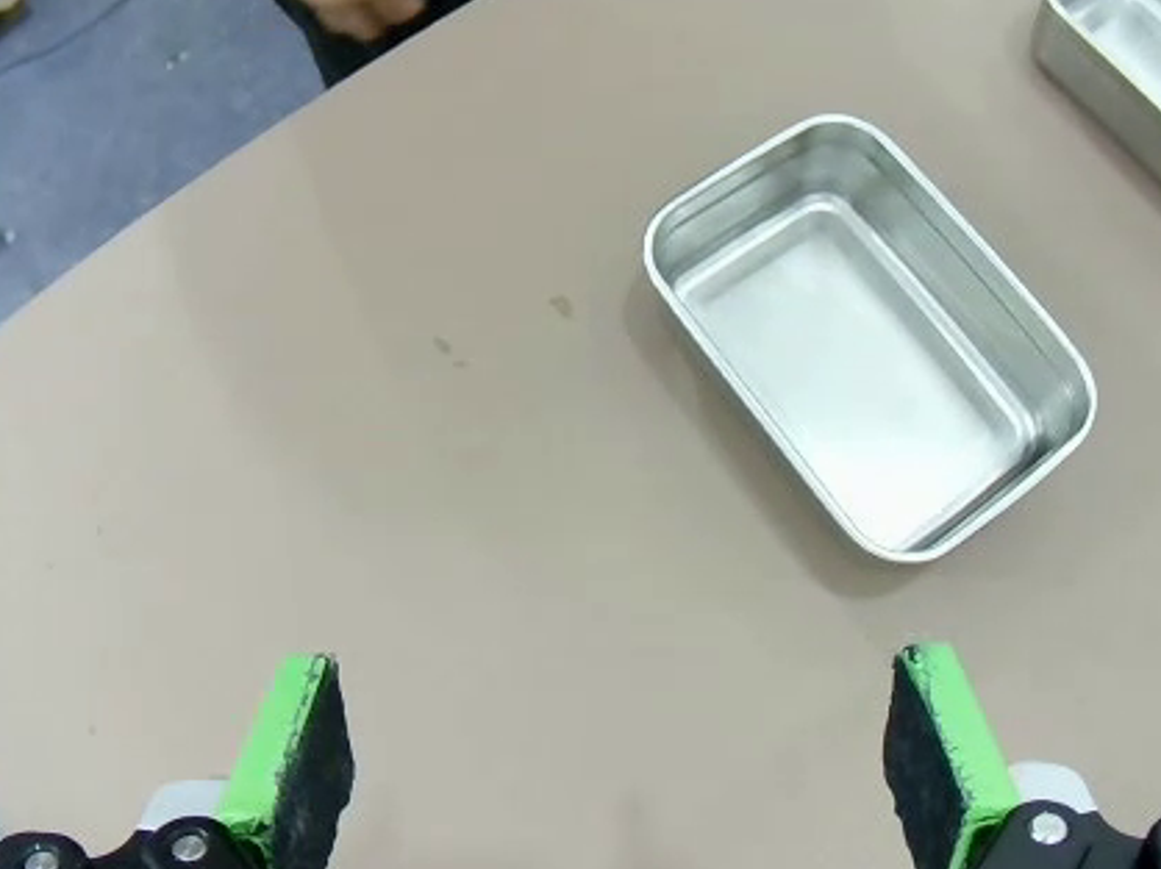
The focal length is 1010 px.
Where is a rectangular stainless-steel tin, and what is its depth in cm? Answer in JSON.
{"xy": [867, 326], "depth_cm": 45.1}
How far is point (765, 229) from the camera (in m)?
0.472
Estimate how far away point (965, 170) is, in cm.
47.7
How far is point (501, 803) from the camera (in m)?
0.392
